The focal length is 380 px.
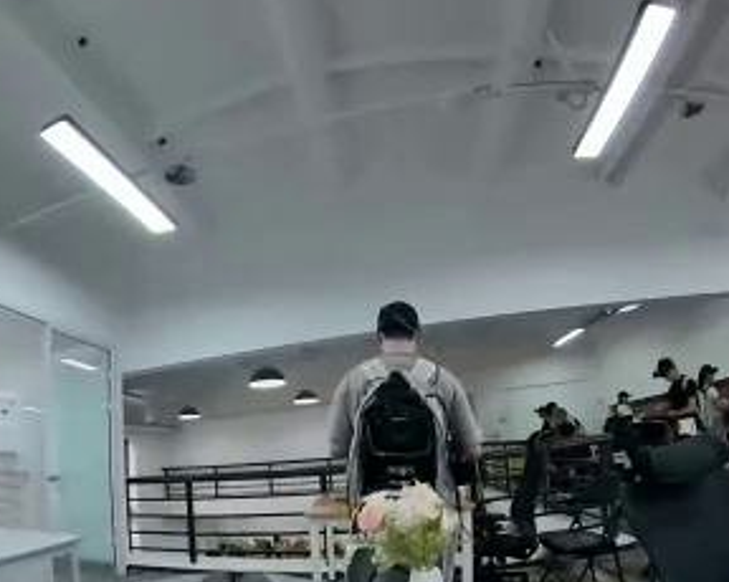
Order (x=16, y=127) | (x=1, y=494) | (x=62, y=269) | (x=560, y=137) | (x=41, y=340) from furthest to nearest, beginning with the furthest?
(x=560, y=137) > (x=62, y=269) > (x=41, y=340) > (x=16, y=127) > (x=1, y=494)

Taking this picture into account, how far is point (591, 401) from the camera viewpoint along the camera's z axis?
15.964ft

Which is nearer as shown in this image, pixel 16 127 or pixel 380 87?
pixel 16 127

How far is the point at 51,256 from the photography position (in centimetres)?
275.3

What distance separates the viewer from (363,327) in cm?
346.5

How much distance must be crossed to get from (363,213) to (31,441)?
11.723 ft

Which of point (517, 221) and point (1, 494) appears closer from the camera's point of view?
point (1, 494)

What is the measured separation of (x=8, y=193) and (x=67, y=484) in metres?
2.606

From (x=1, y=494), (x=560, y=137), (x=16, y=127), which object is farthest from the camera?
(x=560, y=137)

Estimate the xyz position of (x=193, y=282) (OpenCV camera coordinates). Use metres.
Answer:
(-1.726, -0.148, 3.701)

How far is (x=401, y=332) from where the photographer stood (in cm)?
158.9

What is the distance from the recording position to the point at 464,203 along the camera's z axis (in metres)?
3.841

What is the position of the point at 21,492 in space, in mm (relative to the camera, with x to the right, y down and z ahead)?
(-2423, 1363, 1726)

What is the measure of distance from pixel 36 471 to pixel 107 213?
2.345 meters

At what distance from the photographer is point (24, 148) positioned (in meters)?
2.152

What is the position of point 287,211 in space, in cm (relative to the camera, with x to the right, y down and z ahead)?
(-74.7, -81.9, 388.5)

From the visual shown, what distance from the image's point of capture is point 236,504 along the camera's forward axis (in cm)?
333.4

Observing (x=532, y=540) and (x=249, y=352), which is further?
(x=249, y=352)

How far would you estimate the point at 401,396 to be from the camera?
1.268 m

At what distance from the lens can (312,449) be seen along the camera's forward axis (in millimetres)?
4715

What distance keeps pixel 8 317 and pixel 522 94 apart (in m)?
4.358

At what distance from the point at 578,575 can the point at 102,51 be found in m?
4.890

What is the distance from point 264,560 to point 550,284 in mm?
3624
